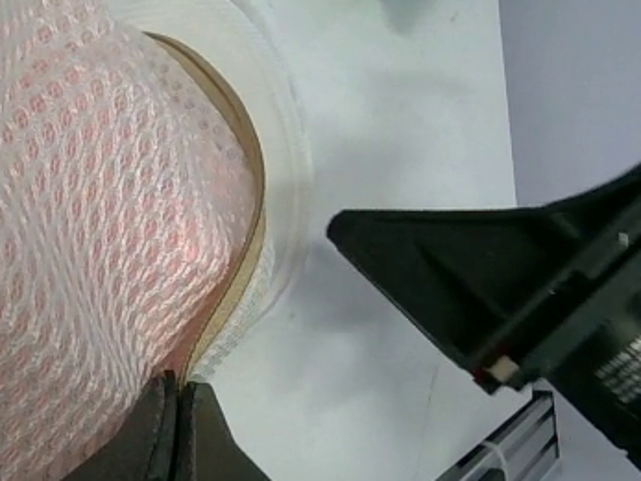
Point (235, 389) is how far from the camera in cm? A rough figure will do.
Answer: about 32 cm
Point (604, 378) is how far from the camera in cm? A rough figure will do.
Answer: about 29 cm
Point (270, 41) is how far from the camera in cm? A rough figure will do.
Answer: about 37 cm
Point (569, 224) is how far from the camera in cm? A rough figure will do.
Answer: about 28 cm
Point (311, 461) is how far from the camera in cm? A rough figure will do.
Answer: about 37 cm
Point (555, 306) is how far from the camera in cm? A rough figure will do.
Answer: about 28 cm
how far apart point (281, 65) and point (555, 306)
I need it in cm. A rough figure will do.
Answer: about 18 cm
